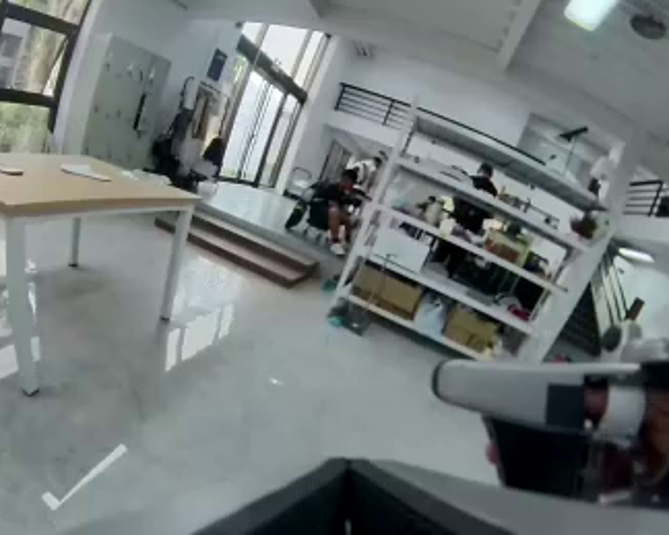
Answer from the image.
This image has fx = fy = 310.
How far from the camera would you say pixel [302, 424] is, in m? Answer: 1.275
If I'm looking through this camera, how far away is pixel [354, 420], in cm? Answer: 142.6
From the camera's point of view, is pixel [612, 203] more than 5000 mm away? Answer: no
